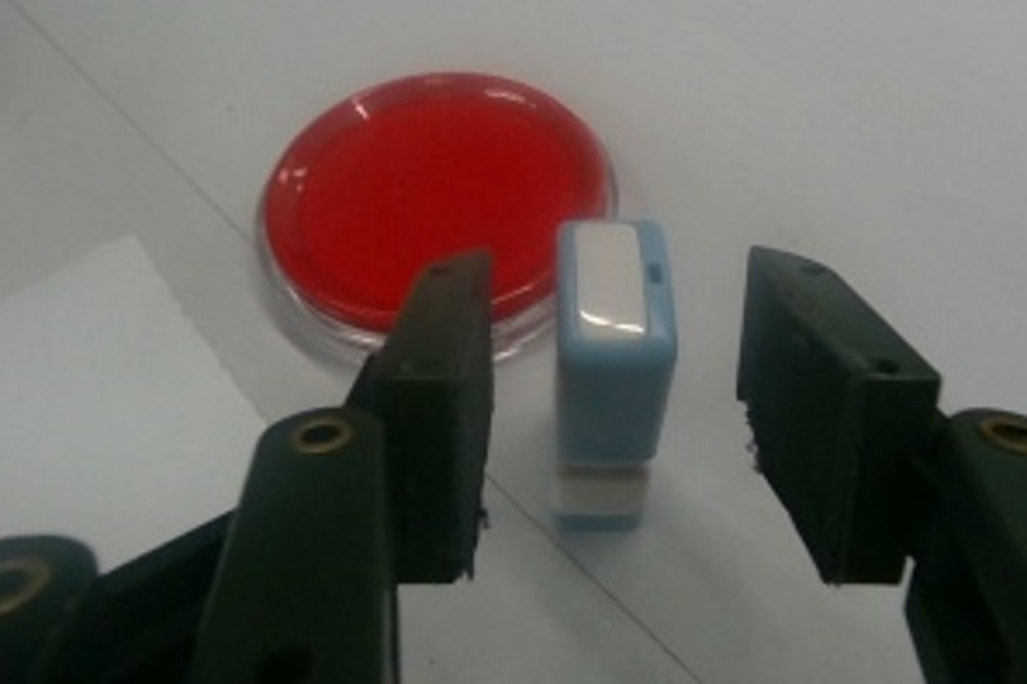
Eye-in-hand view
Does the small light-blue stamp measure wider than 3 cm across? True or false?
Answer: false
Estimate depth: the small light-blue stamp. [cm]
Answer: about 8.6 cm
